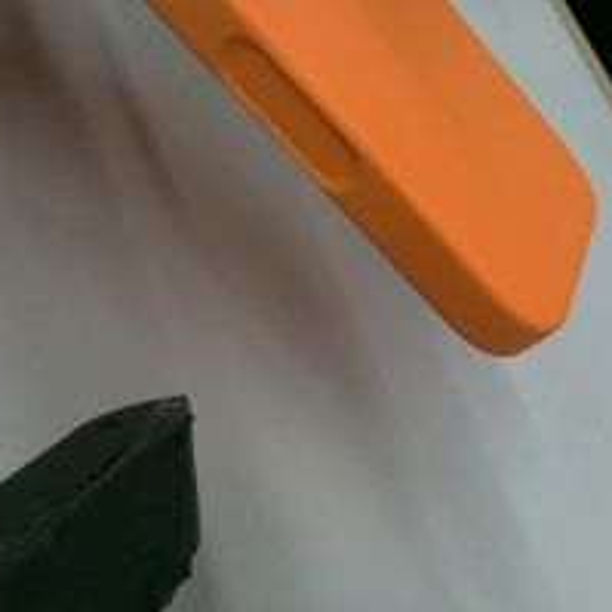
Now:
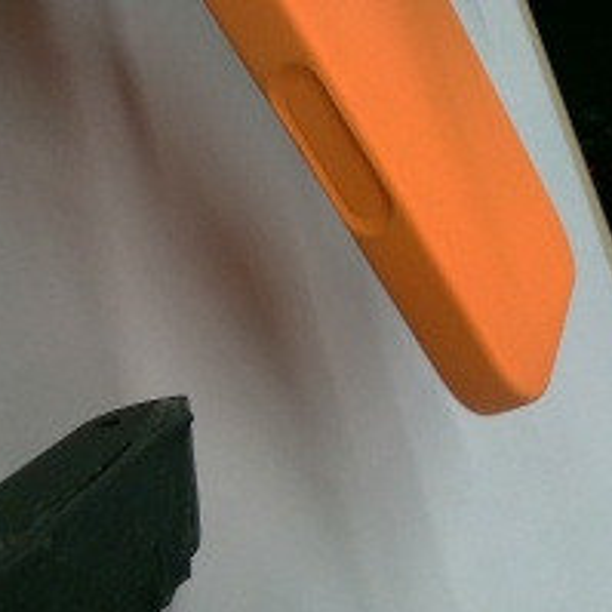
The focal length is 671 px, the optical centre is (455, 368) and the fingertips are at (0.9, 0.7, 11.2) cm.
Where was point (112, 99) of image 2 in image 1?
[128, 141]
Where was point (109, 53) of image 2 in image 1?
[120, 99]
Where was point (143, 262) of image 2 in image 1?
[172, 280]
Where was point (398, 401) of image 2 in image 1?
[451, 376]
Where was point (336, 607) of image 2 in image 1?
[412, 587]
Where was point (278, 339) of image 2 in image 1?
[316, 331]
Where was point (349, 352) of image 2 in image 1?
[390, 334]
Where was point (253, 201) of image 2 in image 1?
[275, 209]
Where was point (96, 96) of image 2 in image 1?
[114, 140]
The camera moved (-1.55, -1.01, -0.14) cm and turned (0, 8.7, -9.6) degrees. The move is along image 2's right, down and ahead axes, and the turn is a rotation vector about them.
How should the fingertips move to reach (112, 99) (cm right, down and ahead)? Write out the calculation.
In image 1: (128, 141)
Lens distortion: small
With the camera's turn undone = (128, 141) rotated by (0, -8.7, 9.6) degrees = (40, 56)
Shift in x = 40 - 112 = -72 px
Pixels from centre = 40 - 455 = -415 px
Depth = (focal length × move right - pixels from centre × move ahead) / shift = (671 × (-1.55) - (-415) × (-0.14)) / (-72) = (-1040.05 - 58.1) / (-72) = -1098.15 / (-72) = 15.3 cm
Right of the camera = (x - centre x) × depth / focal length = (112 - 455) × 15.3 / 671 = -7.8 cm
Down from the camera = (y - centre y) × depth / focal length = (99 - 368) × 15.3 / 671 = -6.1 cm
Offset = (right, down, depth) - fingertips = (-7.8, -6.1, 15.3) - (0.9, 0.7, 11.2) = (-8.7, -6.8, 4.1) cm
Would the fingertips close on that exact spot? no
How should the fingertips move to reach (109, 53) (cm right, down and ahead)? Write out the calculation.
In image 1: (120, 99)
Lens distortion: small
With the camera's turn undone = (120, 99) rotated by (0, -8.7, 9.6) degrees = (38, 9)
Shift in x = 38 - 109 = -71 px
Pixels from centre = 38 - 455 = -417 px
Depth = (focal length × move right - pixels from centre × move ahead) / shift = (671 × (-1.55) - (-417) × (-0.14)) / (-71) = (-1040.05 - 58.38) / (-71) = -1098.43 / (-71) = 15.5 cm
Right of the camera ≈ -8.1 cm
Down from the camera ≈ -7.4 cm
Offset = (right, down, depth) - fingertips = (-8.1, -7.4, 15.5) - (0.9, 0.7, 11.2) = (-9.0, -8.1, 4.3) cm
Would the fingertips close on that exact spot? no
